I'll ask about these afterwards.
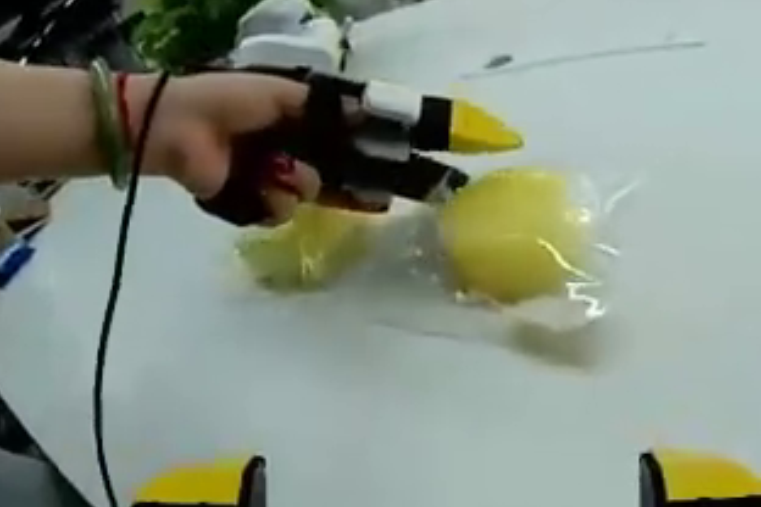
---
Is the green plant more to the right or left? Left.
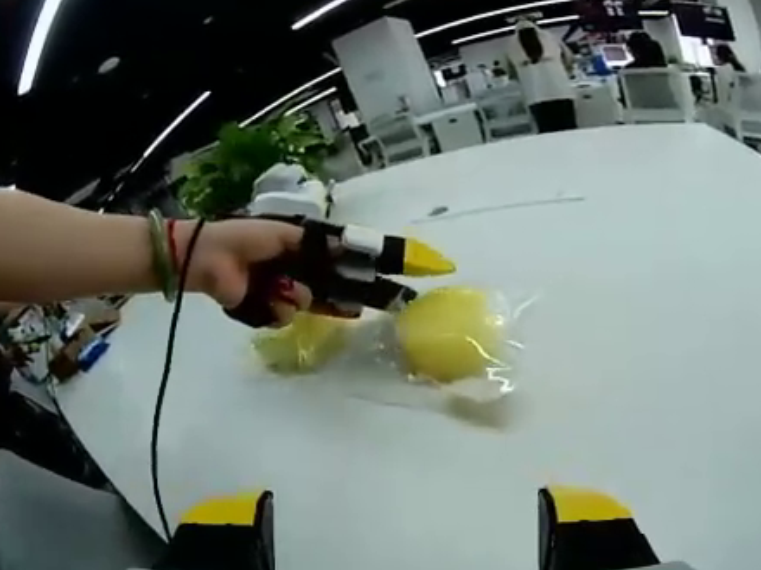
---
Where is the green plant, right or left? Left.
